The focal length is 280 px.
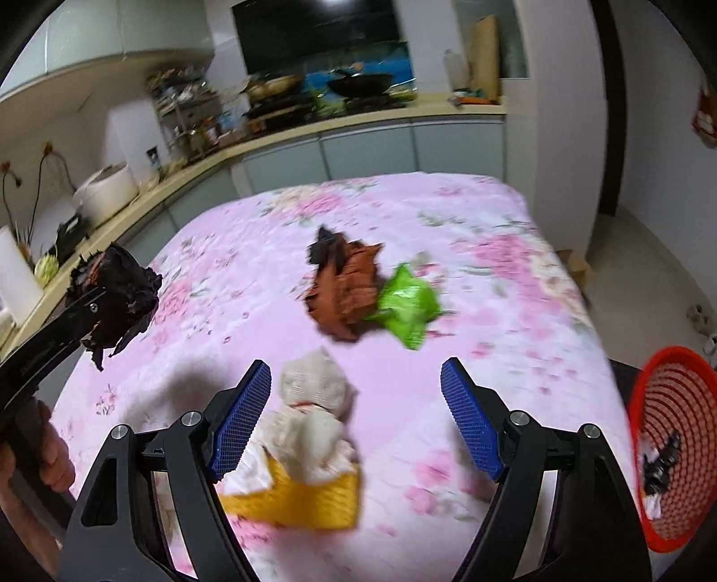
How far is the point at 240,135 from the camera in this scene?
1.23 metres

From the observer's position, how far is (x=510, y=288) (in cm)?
21.2

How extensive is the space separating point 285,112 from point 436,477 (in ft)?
4.22

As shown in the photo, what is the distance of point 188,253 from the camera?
16.16 inches

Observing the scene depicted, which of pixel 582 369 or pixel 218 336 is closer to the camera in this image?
pixel 582 369

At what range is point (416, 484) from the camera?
12.3 cm

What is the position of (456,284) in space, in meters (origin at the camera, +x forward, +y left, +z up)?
(0.231, -0.088, 0.008)

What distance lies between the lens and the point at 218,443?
0.07m

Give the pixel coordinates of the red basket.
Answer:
(663, 452)

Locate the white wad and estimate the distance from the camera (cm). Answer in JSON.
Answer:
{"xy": [313, 416], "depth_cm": 13.9}

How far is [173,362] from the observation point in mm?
233

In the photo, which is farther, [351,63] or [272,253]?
[351,63]

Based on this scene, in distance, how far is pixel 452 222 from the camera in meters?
0.32

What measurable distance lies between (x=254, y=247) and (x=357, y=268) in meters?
0.22

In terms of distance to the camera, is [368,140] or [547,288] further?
[368,140]

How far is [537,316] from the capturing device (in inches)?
7.27

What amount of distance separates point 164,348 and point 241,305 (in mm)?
108

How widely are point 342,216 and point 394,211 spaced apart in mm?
74

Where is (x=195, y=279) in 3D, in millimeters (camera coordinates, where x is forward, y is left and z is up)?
(344, 227, 21)
